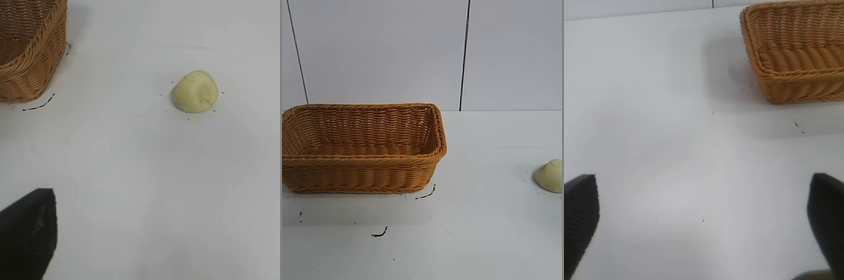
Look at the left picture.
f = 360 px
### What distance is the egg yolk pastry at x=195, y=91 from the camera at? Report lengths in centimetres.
47

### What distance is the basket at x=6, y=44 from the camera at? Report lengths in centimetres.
59

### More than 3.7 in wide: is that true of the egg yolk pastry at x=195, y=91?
Nope.

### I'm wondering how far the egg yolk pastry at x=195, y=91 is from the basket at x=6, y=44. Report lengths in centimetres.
34

